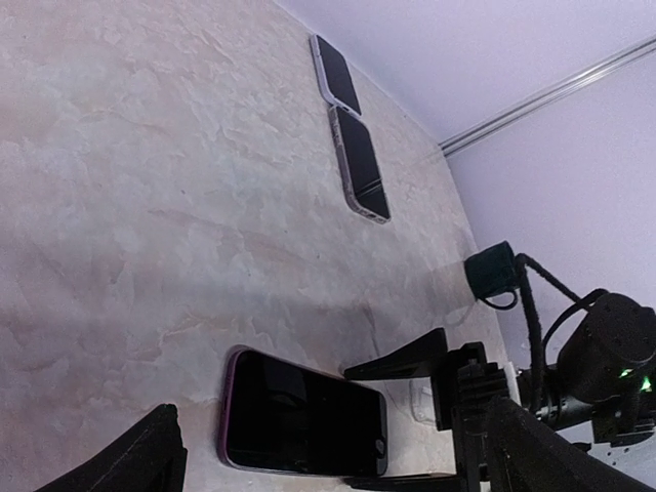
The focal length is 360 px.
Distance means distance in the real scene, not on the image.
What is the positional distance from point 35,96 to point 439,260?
0.515 metres

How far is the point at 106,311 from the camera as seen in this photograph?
0.495 ft

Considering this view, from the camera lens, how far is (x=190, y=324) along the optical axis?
0.186 metres

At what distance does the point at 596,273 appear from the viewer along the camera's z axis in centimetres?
62.6

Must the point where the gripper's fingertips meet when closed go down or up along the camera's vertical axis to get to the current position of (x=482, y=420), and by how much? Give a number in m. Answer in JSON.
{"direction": "down", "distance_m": 0.036}

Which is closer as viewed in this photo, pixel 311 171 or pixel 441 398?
pixel 441 398

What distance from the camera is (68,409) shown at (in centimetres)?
11.8

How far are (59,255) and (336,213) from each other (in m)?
0.251

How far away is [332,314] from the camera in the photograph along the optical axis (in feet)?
0.937

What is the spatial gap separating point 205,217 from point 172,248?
1.40 inches

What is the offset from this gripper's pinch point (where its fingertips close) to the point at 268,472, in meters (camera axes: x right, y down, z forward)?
(-0.036, 0.078, 0.084)

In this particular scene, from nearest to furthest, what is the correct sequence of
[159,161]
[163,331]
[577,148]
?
1. [163,331]
2. [159,161]
3. [577,148]

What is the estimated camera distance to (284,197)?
0.295 m

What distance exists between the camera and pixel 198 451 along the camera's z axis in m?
0.157

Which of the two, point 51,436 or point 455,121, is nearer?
point 51,436

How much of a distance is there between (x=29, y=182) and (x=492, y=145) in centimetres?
94.0

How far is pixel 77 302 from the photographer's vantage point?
0.141 meters

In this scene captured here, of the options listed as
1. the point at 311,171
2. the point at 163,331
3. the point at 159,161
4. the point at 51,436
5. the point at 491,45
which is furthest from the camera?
the point at 491,45

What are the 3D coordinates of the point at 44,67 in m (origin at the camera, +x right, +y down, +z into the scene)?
(-0.175, -0.111, 0.155)

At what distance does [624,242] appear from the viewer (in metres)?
0.593

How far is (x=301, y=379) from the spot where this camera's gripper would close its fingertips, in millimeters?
137

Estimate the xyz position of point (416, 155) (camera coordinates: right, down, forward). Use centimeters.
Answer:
(16.4, -17.2, 65.4)

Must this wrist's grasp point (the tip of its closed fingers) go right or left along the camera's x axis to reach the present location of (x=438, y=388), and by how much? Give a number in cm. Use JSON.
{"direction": "right", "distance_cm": 8.4}

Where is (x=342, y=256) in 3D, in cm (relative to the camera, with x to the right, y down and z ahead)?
(1.2, 0.9, 32.8)

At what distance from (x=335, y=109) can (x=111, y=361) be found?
369 mm

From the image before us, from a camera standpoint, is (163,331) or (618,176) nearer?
(163,331)

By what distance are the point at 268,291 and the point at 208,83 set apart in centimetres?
18.0
